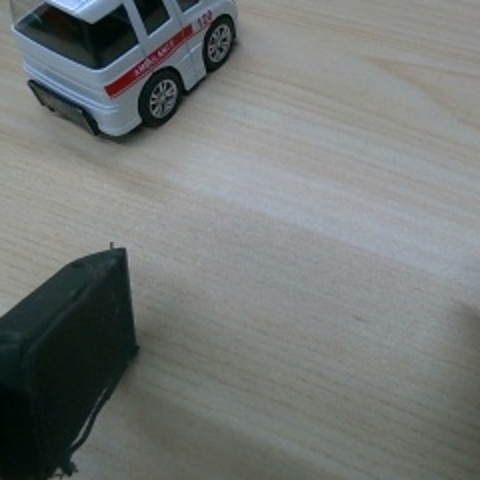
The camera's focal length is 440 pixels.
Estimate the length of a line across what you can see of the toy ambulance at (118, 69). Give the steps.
Physical size ≈ 5.5 cm
Edge pixels: (25, 69), (217, 69)
Size in pixels = 217 − 25 = 192 px
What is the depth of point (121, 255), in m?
0.081
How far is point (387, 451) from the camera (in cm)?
8.9
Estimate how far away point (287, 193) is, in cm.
12.0
